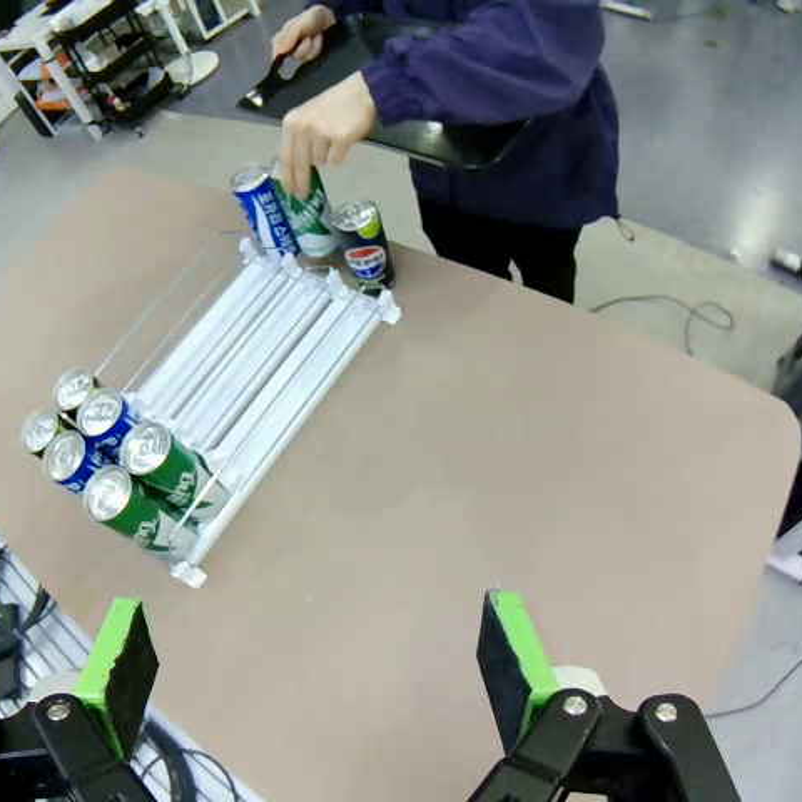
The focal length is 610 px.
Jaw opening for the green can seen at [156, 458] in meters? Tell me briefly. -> Somewhere near 0.052 metres.
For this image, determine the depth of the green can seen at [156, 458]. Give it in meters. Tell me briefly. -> I'd say 0.513 metres.
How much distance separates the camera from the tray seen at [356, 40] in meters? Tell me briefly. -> The camera is 0.751 metres from the tray seen at [356, 40].
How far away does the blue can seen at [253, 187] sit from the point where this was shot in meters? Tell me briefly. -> It's 0.677 metres away.
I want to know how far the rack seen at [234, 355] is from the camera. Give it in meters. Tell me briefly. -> Roughly 0.719 metres from the viewpoint.
